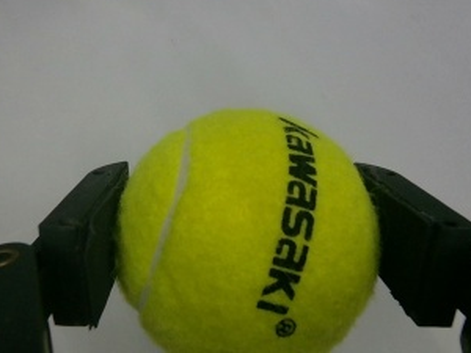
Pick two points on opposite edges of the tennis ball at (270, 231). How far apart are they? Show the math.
Physical size ≈ 5.8 cm
Opposite edges: (118, 231), (377, 231)
Size in the image = 377 - 118 = 259 px
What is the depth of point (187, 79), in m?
0.187
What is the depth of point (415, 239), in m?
0.073
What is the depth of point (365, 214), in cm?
7.4
